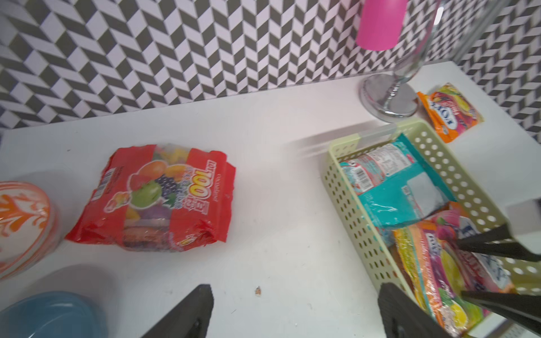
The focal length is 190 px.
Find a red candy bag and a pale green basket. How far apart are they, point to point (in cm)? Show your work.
Red candy bag: pixel (158, 206), depth ≈ 25.0 cm
Pale green basket: pixel (346, 148), depth ≈ 32.6 cm
Gap in the image plane ≈ 28.6 cm
Depth gap = 32.6 − 25.0 = 7.6 cm
Total distance = √(gap in the image plane² + depth gap²) = √(28.6² + 7.6²) = 29.6 cm
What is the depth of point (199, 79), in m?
0.395
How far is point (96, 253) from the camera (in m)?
0.268
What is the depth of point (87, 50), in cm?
30.2
